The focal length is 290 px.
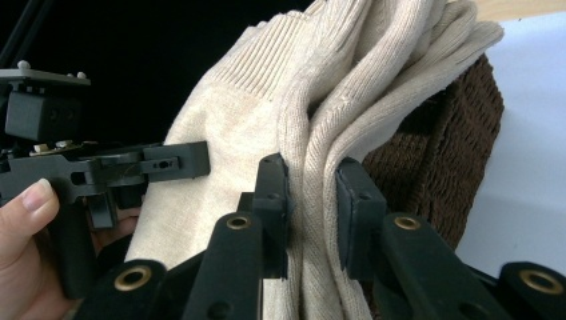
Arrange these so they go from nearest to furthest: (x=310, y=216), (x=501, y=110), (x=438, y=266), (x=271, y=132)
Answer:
1. (x=438, y=266)
2. (x=310, y=216)
3. (x=271, y=132)
4. (x=501, y=110)

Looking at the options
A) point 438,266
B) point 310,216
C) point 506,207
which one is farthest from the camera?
point 506,207

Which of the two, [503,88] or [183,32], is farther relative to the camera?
[183,32]

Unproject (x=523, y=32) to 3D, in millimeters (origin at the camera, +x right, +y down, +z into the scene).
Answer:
(245, -129, 292)

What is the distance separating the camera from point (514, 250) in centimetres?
23.8

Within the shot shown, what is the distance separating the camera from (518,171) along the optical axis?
25.5 cm

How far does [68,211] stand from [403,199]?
301mm

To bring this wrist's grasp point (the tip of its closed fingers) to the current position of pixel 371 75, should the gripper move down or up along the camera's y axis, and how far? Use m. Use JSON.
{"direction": "up", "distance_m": 0.034}

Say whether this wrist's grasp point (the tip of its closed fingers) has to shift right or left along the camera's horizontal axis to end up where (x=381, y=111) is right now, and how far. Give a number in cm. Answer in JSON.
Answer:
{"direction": "right", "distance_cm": 2.5}

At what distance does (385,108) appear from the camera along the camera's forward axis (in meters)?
0.099

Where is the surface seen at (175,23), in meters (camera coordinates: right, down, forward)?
(-0.341, -0.436, 0.921)

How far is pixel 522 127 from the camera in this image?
26.4cm

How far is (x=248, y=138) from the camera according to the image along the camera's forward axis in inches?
7.09

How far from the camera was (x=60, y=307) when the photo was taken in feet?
0.693

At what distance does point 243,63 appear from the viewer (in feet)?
0.630

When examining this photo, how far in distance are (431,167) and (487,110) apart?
0.343ft

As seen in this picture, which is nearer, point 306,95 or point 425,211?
point 306,95

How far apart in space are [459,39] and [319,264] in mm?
99

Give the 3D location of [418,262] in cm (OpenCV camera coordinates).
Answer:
(2.7, 2.0, 5.8)

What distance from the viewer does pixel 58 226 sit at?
20.0cm

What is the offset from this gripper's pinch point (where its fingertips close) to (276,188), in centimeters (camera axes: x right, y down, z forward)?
(-1.0, 0.2, -3.0)

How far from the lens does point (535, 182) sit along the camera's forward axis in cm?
24.4

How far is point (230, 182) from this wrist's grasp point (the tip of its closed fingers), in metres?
0.083

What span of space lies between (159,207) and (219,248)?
0.518 ft

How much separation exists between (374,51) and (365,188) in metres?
0.049

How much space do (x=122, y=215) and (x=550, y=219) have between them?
341mm
